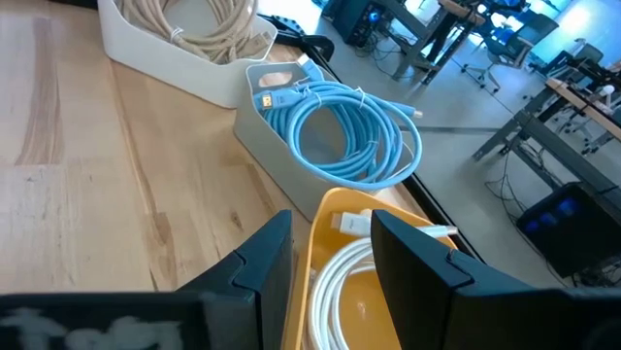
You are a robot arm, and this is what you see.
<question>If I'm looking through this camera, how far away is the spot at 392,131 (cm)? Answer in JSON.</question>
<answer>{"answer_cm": 36.1}</answer>
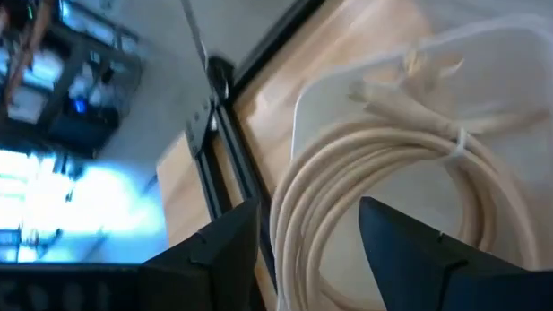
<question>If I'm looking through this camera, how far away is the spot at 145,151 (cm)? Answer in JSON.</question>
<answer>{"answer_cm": 250.6}</answer>
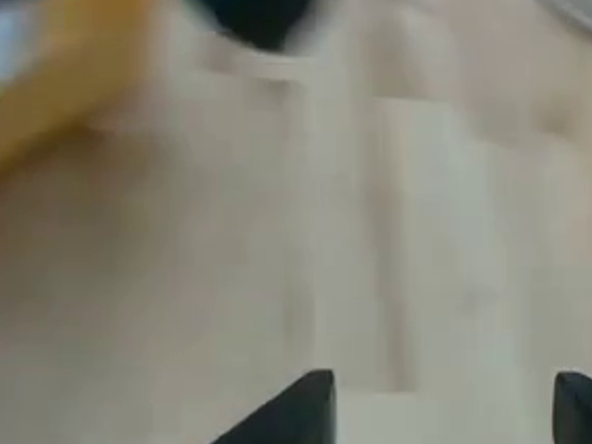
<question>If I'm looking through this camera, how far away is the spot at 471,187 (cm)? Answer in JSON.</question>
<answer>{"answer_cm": 33.1}</answer>
